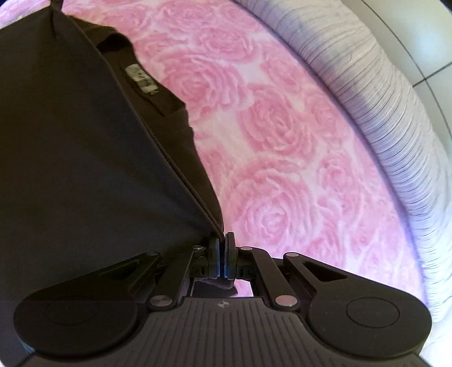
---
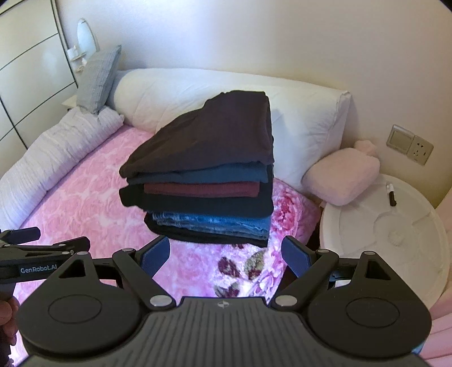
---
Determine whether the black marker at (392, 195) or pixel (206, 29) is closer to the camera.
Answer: black marker at (392, 195)
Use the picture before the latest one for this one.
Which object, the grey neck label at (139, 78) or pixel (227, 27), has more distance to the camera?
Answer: pixel (227, 27)
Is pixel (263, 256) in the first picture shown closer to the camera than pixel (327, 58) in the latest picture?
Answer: yes
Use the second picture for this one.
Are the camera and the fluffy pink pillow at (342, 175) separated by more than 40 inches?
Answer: no
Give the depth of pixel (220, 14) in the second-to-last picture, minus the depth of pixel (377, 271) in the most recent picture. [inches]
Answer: 10.6
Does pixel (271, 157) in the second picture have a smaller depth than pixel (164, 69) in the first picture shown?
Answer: no
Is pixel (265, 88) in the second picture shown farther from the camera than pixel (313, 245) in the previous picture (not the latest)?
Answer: yes
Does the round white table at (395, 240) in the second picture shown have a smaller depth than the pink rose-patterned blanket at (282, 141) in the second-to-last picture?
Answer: no
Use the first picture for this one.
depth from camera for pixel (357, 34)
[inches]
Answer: 14.2
